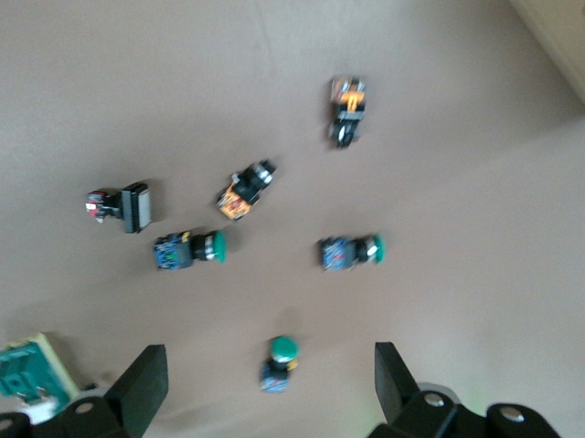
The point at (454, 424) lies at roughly 0.096 meters from the camera.
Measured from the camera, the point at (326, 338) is 0.521 meters away.
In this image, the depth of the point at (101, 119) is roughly 0.369 meters.
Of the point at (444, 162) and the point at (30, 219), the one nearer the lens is the point at (30, 219).
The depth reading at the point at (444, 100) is 0.424 meters.
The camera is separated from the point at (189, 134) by 0.389 meters.
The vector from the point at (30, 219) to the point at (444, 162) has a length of 0.497 meters.
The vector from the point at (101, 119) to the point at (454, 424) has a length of 0.402 meters.
